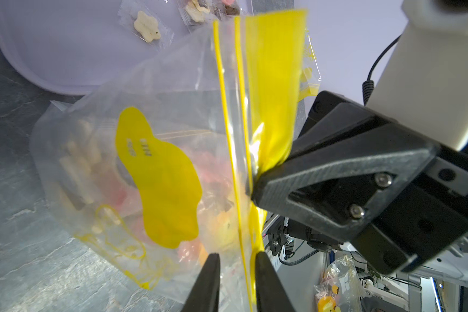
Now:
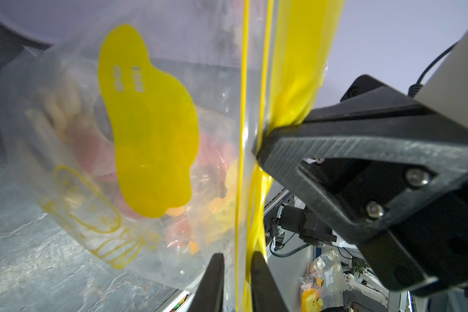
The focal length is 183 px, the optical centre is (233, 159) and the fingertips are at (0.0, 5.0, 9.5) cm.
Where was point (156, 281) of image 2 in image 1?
[170, 295]
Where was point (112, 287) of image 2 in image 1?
[131, 303]
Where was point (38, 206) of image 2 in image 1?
[66, 233]
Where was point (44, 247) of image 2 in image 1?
[72, 268]
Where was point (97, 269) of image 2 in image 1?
[117, 286]
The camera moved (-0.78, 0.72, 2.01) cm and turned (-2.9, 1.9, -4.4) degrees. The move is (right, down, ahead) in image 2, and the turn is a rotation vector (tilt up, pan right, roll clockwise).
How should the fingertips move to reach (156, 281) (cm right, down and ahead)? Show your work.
In image 1: (170, 295)
Lens distortion: small
Without the rotation = (170, 295) rotated by (2.9, -1.9, 4.4) degrees = (156, 277)
Disparity in y = 277 - 281 = -4 px, too small to triangulate
Depth by eye ≈ 22.7 cm
Right of the camera ≈ -9.7 cm
Down from the camera ≈ 14.1 cm
From the fingertips = (right, down, depth) - fingertips = (-9.7, 14.1, 22.7) - (0.0, 5.0, 9.5) = (-9.7, 9.1, 13.2) cm
Is that point where the fingertips would close? no
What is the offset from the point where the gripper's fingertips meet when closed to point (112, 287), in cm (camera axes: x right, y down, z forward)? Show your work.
In image 1: (131, 303)
Lens distortion: small
Without the rotation = (131, 303) rotated by (2.9, -1.9, 4.4) degrees = (117, 283)
Disparity in x = 117 - 112 = 5 px, too small to triangulate
Depth by eye ≈ 19.6 cm
Right of the camera ≈ -13.1 cm
Down from the camera ≈ 12.9 cm
From the fingertips = (right, down, depth) - fingertips = (-13.1, 12.9, 19.6) - (0.0, 5.0, 9.5) = (-13.1, 7.9, 10.1) cm
Is that point where the fingertips would close? no
